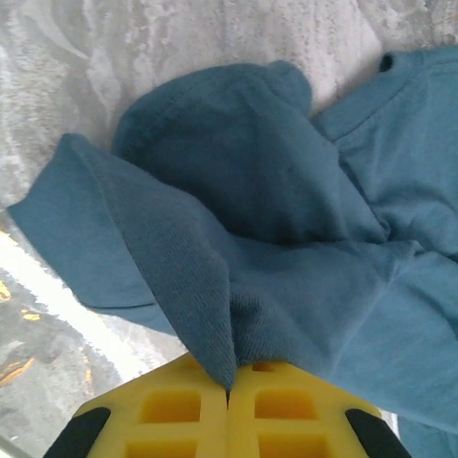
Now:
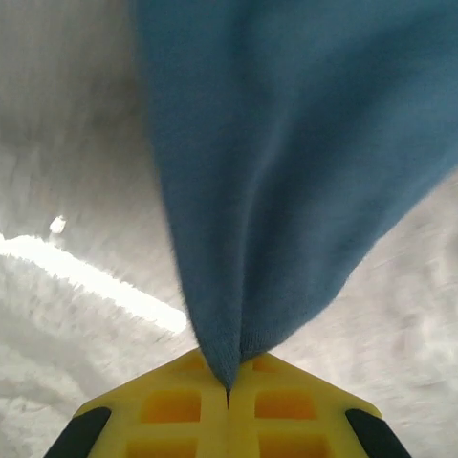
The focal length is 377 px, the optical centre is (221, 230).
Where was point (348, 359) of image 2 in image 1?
hidden
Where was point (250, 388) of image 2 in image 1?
on the gripper
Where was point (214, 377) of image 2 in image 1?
on the gripper
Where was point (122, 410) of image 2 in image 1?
on the gripper
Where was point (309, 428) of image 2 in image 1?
on the gripper
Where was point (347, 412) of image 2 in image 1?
on the gripper
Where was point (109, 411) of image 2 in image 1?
on the gripper
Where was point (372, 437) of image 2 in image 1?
on the gripper
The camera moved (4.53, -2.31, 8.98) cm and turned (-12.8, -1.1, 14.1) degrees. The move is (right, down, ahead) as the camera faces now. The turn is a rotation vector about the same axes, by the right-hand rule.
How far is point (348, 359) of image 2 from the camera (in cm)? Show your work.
Same point in image 1: hidden, so can't triangulate
Estimated depth ≈ 20.8 cm
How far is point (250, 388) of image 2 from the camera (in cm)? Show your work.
Same point in image 1: it moves with the camera, so can't triangulate
Estimated depth ≈ 7.0 cm
